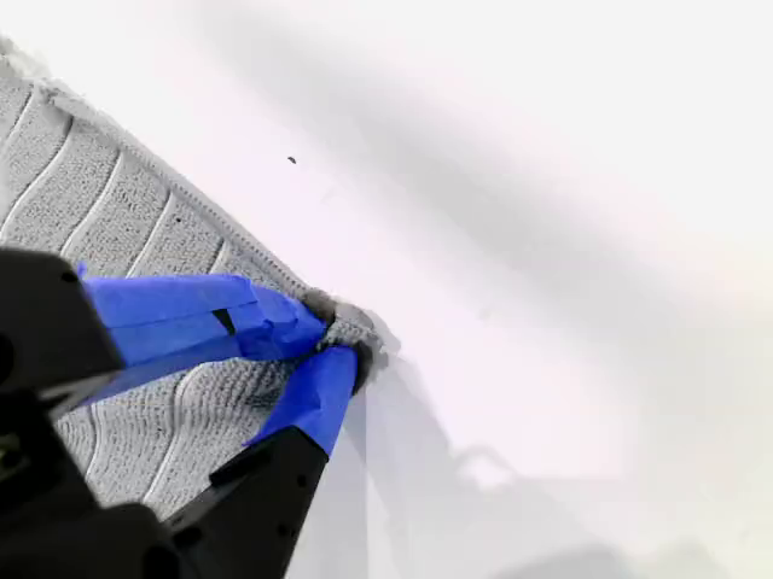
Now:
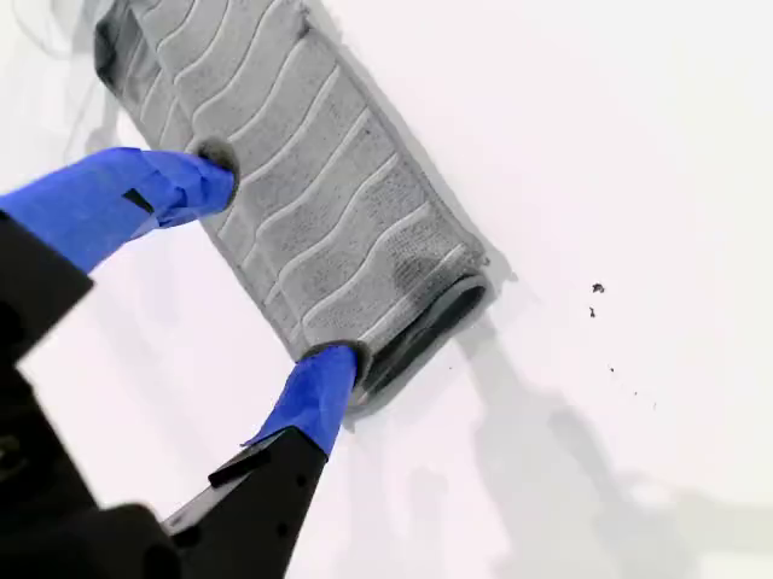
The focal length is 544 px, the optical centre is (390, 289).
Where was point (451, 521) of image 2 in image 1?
out of view
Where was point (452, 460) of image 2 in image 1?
out of view
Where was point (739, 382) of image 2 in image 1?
out of view
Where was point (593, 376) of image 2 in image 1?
out of view
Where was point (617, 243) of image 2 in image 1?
out of view
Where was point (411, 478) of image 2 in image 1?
out of view
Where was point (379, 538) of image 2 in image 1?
out of view
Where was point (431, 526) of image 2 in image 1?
out of view
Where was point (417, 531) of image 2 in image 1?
out of view
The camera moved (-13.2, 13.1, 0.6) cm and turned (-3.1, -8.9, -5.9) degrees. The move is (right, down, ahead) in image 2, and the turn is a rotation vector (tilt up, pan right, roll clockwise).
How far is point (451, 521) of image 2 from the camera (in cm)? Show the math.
In image 1: out of view, so can't triangulate
Depth by eye ≈ 23.2 cm
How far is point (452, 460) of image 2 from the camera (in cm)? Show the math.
In image 1: out of view, so can't triangulate
Depth by eye ≈ 22.9 cm
